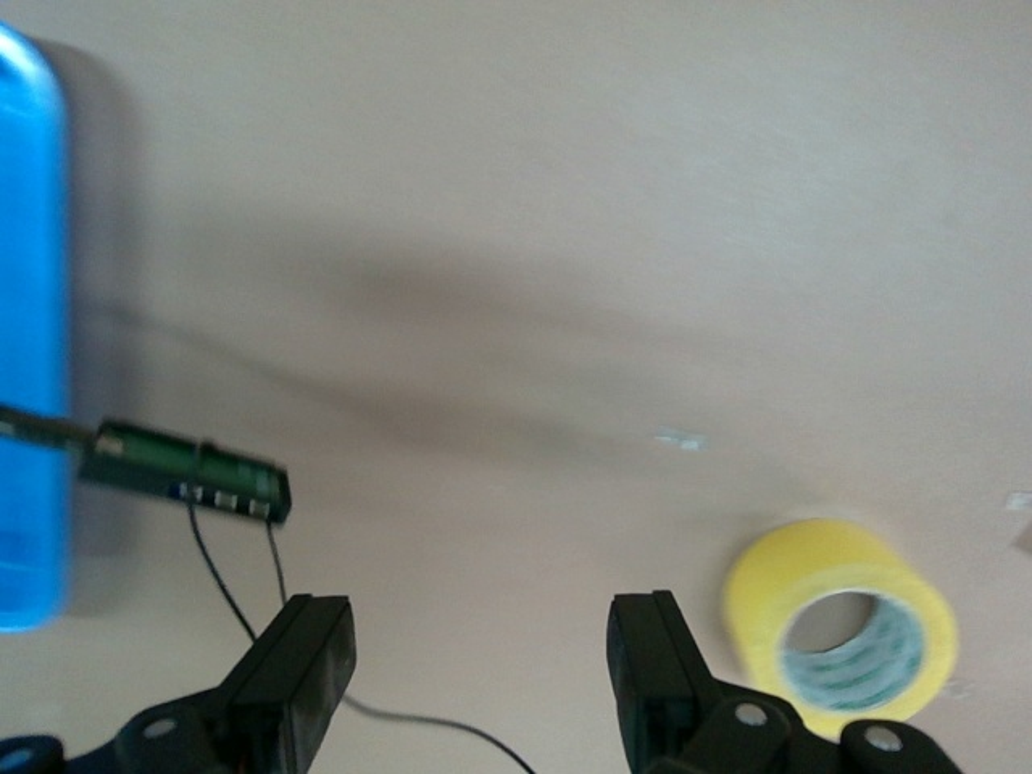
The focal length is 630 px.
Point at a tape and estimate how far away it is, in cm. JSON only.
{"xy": [890, 669], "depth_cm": 36.4}
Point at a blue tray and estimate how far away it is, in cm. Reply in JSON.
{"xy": [34, 189], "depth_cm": 29.8}
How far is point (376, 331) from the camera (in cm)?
34.3
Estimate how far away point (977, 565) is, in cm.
37.0
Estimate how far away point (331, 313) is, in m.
0.34
